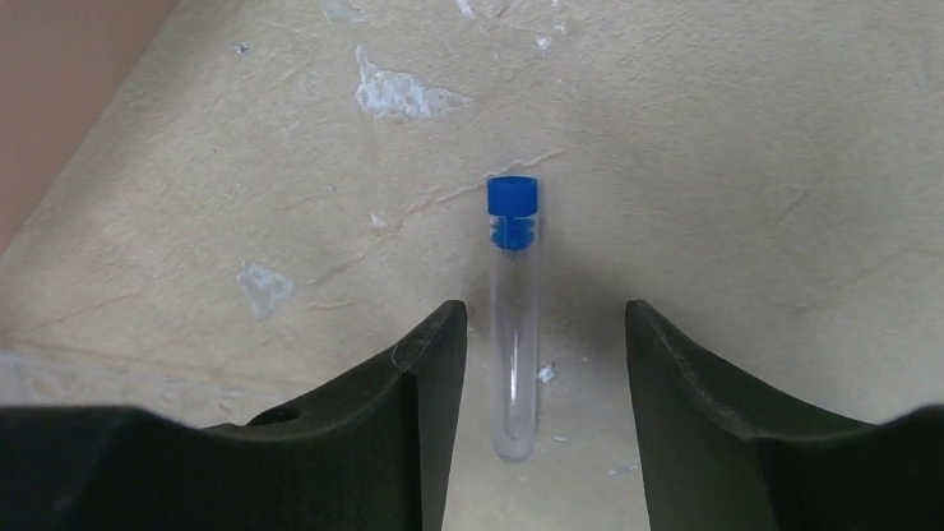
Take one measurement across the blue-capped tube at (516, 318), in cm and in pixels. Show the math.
Actual span ≈ 1.3 cm
Edge pixels: (491, 319), (538, 318)
Apparent span = sqrt((538 - 491)^2 + (319 - 318)^2) = 47 px
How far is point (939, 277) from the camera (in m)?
0.145
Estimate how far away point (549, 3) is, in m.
0.131
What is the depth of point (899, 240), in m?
0.143
